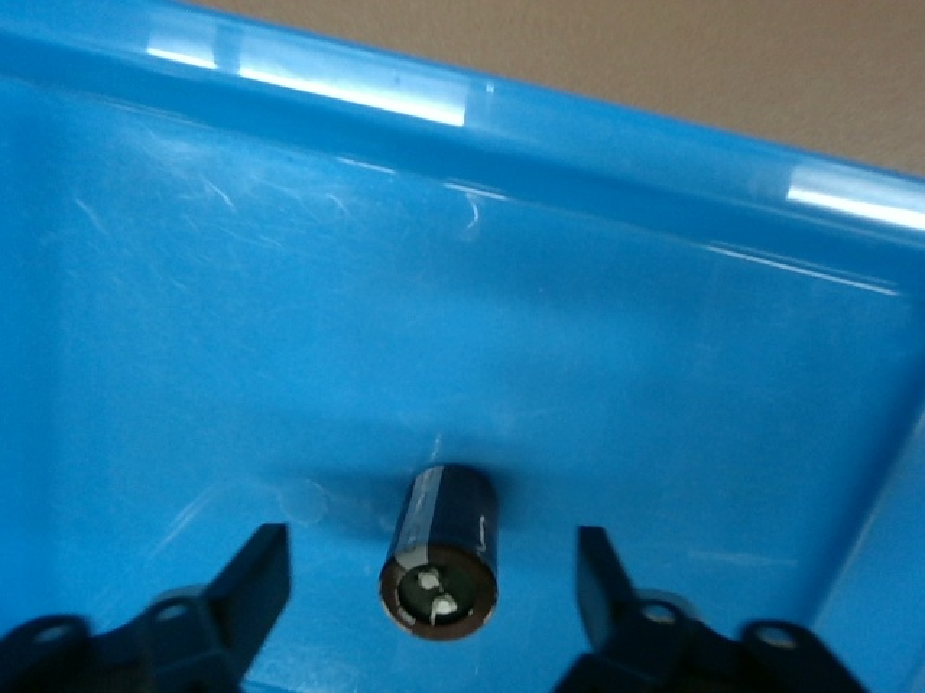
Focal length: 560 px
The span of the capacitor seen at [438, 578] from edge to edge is 0.028 m.
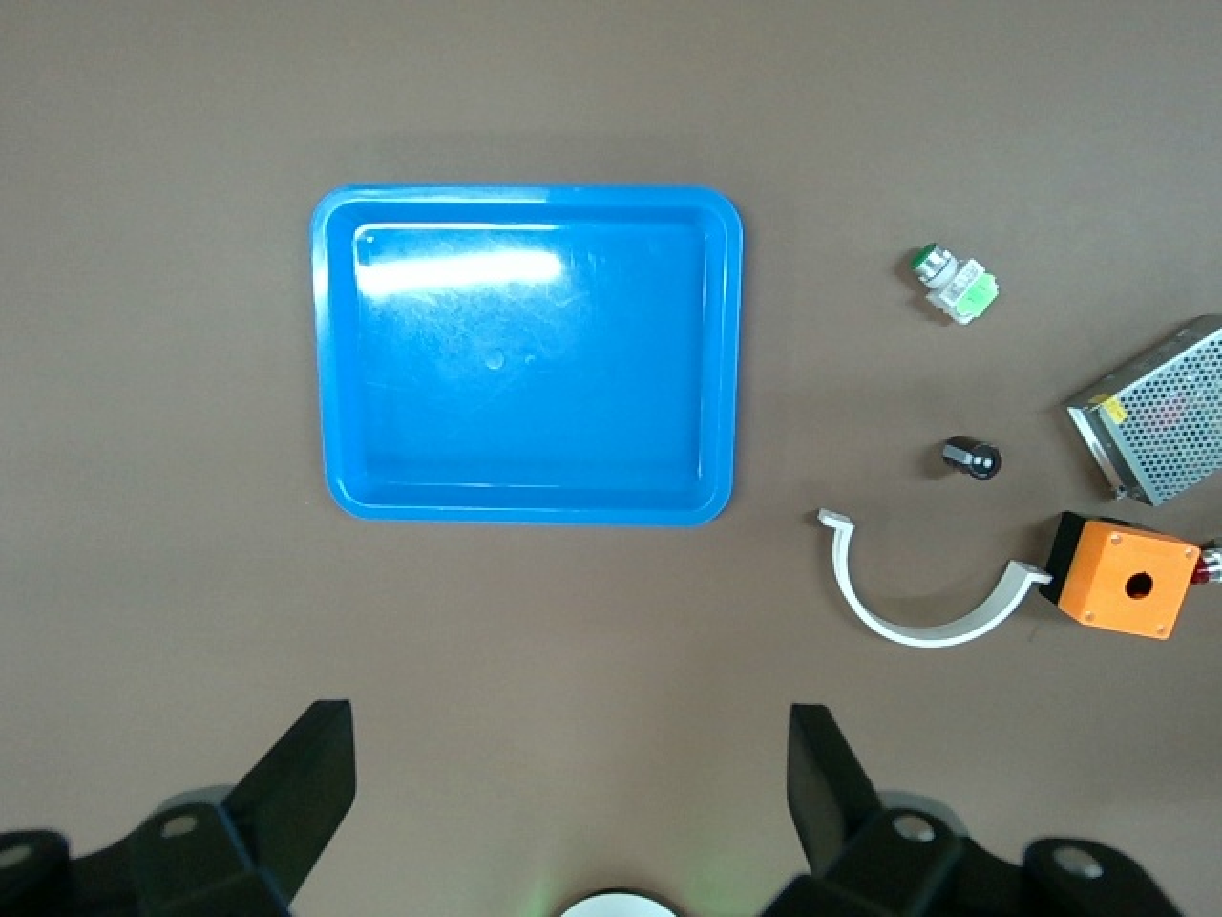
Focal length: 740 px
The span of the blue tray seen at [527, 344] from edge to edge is 0.330 m.
